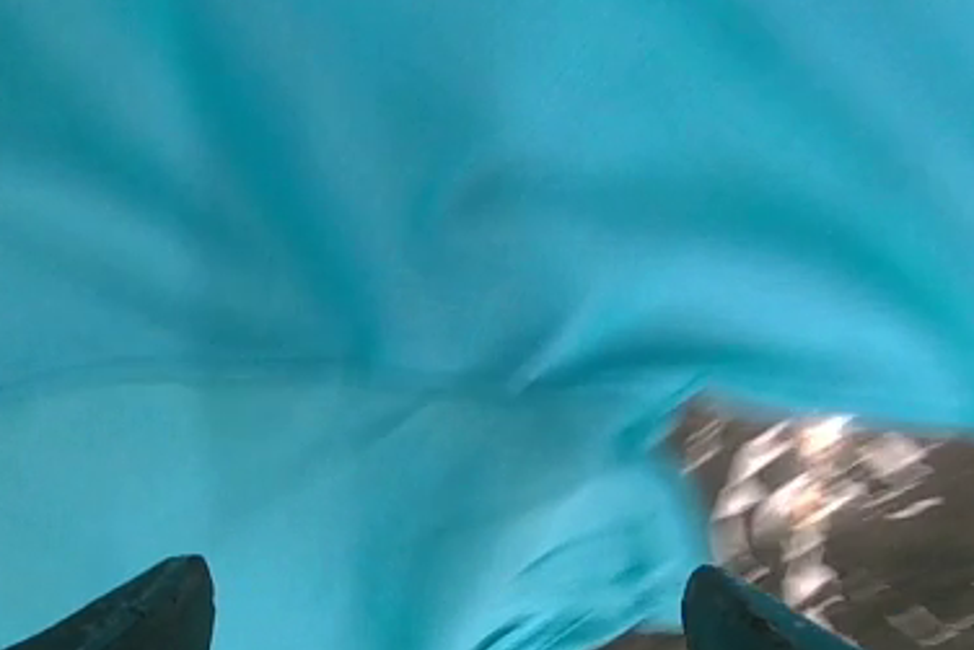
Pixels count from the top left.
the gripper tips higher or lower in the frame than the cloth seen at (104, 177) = lower
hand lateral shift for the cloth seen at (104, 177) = 6 centimetres to the left
